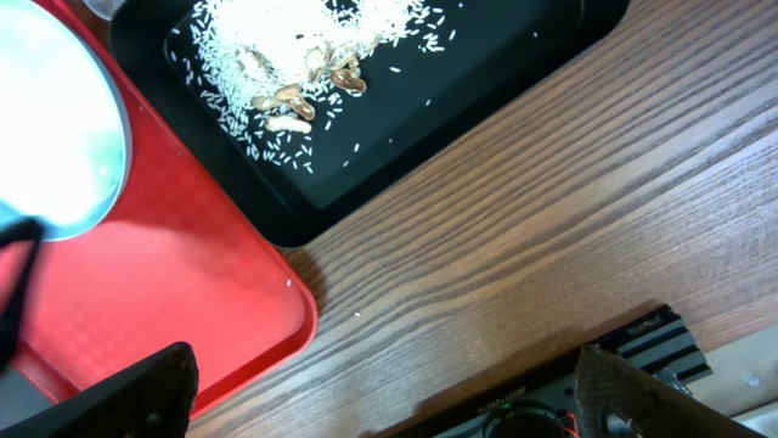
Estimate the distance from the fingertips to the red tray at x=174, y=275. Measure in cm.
approximately 30.9 centimetres
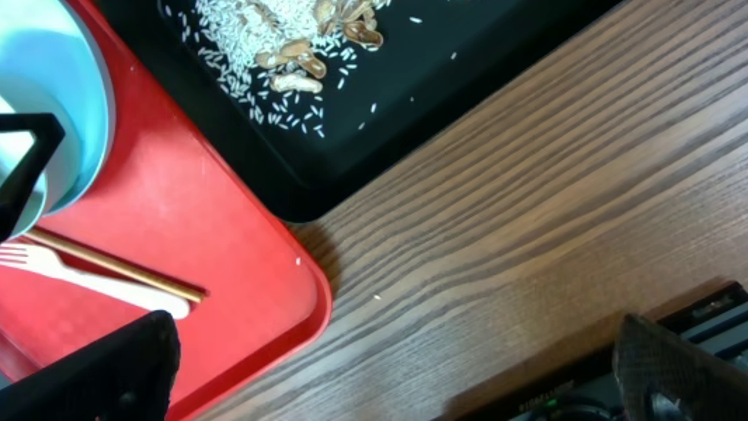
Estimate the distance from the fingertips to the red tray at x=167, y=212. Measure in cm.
approximately 29.7 centimetres
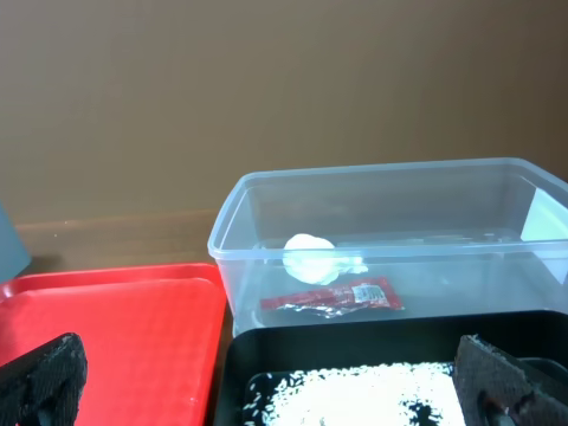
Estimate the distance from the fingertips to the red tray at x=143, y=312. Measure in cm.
approximately 35.0 centimetres
